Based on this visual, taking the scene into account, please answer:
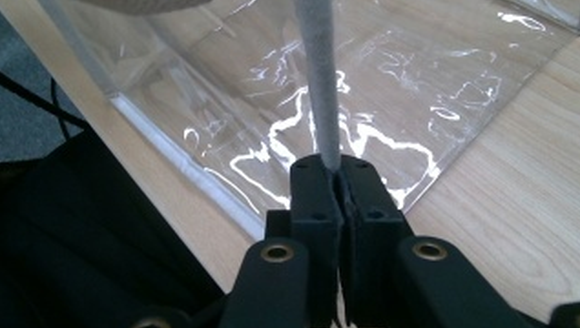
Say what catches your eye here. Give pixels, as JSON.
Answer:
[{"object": "clear bag wall", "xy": [365, 95]}, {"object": "grey strip", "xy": [320, 57]}]

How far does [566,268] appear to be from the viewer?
188 mm

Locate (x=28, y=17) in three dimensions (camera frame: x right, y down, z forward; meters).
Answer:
(-0.225, -0.126, 0.339)

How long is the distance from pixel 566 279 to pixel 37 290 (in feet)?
0.998

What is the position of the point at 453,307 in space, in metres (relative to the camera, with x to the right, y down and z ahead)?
(0.025, 0.022, 0.060)

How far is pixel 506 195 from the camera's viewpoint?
210mm

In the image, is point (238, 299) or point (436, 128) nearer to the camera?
point (238, 299)

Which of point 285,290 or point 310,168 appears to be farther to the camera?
point 310,168

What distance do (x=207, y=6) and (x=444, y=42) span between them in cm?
18.3

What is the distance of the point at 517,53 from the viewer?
0.834 feet

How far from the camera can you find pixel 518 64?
9.84 inches

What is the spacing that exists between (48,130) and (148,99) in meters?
1.020

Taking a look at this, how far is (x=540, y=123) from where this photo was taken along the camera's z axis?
0.228m

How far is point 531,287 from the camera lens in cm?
18.7

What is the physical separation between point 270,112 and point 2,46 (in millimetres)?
1384

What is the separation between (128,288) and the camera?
0.859ft

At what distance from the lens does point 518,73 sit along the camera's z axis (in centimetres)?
24.7

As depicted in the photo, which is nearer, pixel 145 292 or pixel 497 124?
pixel 497 124
